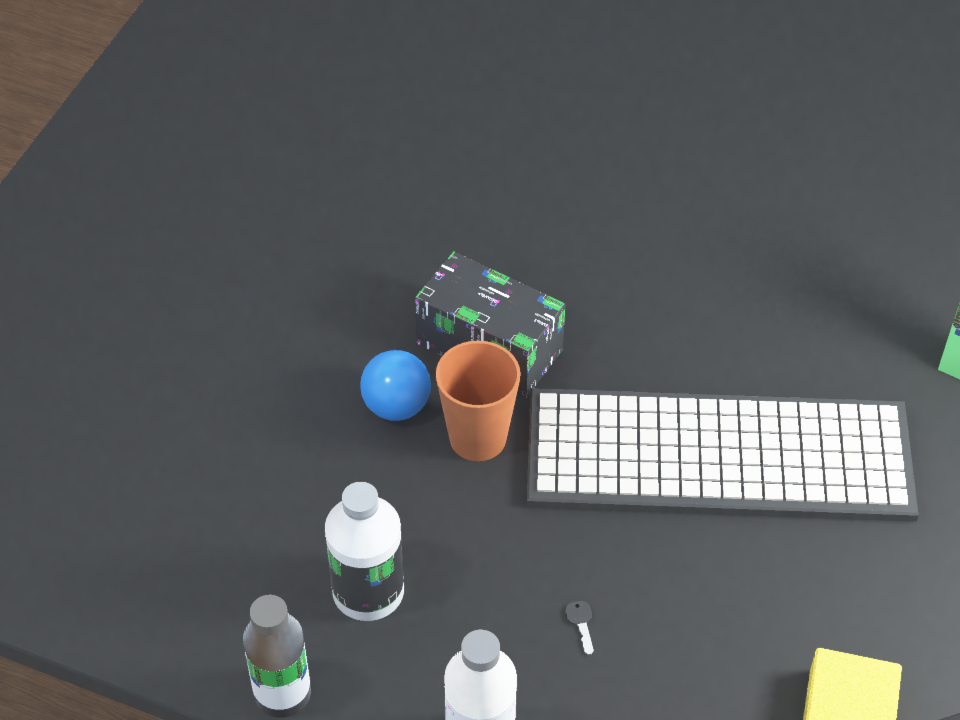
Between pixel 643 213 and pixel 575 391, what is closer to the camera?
pixel 575 391

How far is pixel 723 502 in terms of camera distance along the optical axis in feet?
5.571

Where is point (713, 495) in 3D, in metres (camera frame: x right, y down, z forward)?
(0.214, 0.124, 1.699)

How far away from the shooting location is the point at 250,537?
1.690m

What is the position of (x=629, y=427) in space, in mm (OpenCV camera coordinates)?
(141, 64, 1749)

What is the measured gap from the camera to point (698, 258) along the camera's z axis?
1.899 metres

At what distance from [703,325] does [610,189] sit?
0.203 metres

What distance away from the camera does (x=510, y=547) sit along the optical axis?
1.684 meters

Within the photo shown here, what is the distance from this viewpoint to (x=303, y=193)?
6.408ft

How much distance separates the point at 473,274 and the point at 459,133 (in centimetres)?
27.3

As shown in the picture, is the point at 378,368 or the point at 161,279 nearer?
the point at 378,368

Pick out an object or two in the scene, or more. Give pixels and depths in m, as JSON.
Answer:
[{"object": "cup", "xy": [478, 384], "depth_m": 1.740}]

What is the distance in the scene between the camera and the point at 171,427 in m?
1.766

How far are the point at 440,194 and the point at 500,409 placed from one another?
362mm

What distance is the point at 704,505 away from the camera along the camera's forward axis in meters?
1.697

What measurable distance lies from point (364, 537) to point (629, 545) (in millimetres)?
271

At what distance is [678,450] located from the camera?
1.734m

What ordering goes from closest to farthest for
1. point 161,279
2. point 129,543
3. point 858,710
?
1. point 858,710
2. point 129,543
3. point 161,279
